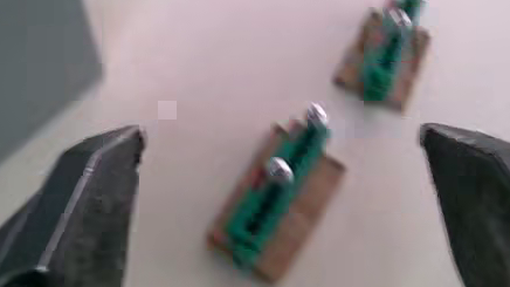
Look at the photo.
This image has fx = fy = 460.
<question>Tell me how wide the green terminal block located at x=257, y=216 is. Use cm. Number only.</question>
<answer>1.2</answer>
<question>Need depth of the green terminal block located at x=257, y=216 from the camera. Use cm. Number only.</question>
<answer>14.3</answer>
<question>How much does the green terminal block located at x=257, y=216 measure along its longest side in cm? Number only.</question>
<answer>5.8</answer>
